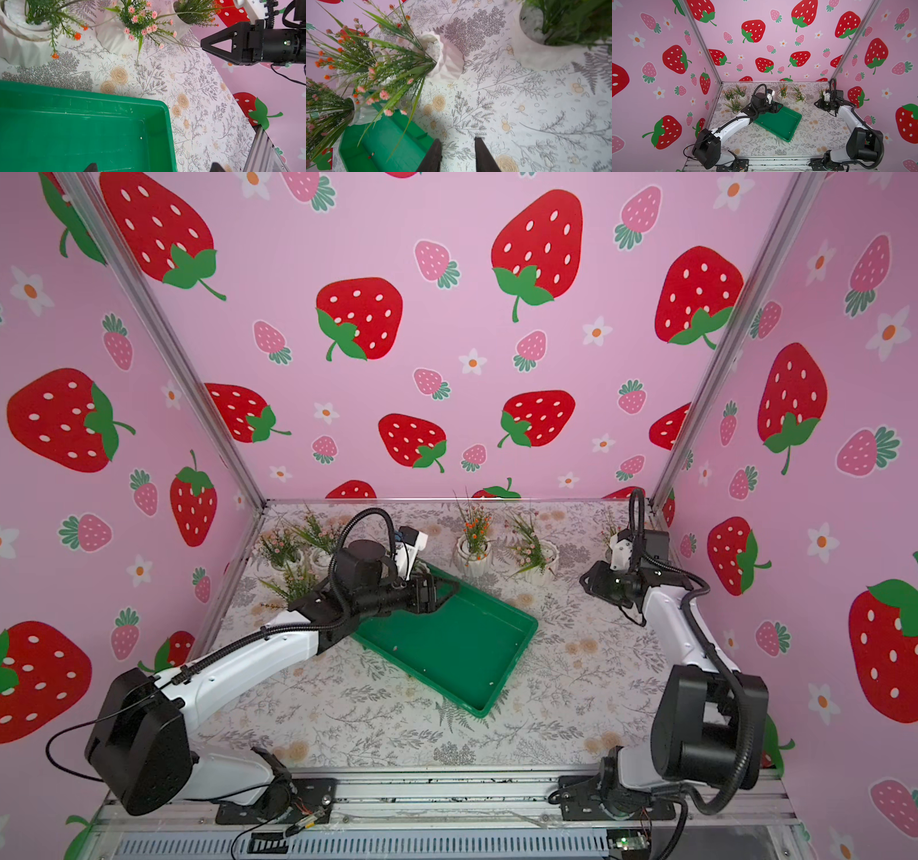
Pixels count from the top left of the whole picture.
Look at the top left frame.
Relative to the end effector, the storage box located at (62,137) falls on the left.
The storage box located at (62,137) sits 26.0 centimetres from the camera.
